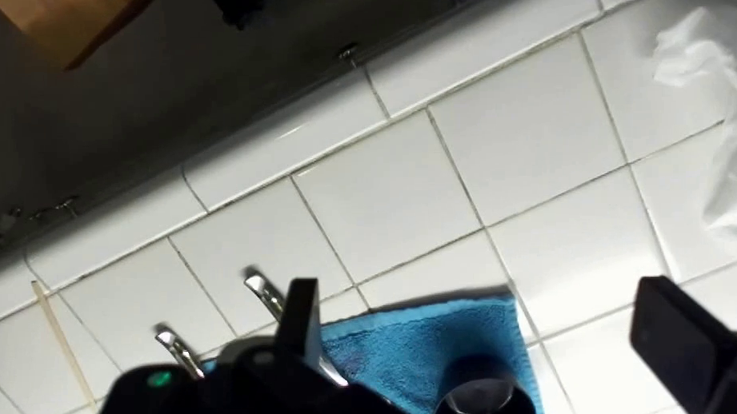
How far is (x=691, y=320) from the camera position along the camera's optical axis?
5.15 inches

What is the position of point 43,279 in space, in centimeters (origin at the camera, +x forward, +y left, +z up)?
(47.3, 26.3, -5.9)

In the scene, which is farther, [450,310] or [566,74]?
[450,310]

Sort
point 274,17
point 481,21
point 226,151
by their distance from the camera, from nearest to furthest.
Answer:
point 481,21, point 226,151, point 274,17

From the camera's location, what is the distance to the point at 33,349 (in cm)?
49.9

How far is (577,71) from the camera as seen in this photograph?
39.4 centimetres

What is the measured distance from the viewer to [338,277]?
1.504 ft

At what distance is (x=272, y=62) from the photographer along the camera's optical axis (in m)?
1.271

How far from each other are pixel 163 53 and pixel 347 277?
1006mm

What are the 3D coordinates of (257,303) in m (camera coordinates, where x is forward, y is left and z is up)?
(0.470, 0.090, -0.078)

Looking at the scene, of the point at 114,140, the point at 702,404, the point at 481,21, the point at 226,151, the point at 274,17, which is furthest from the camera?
the point at 114,140

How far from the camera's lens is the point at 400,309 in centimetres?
46.5

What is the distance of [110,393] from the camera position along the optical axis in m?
0.104

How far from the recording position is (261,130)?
42.5cm

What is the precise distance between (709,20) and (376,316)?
0.306 meters

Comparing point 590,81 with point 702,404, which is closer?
point 702,404

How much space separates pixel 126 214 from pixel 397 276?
21.3 centimetres

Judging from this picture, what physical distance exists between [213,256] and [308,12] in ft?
2.926

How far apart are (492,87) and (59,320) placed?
1.290ft

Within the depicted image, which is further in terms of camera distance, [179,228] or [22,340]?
[22,340]

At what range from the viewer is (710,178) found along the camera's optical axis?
0.413 m

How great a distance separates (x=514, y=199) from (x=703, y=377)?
0.305 metres

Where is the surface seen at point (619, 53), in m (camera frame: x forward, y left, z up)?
(0.388, -0.164, 0.100)
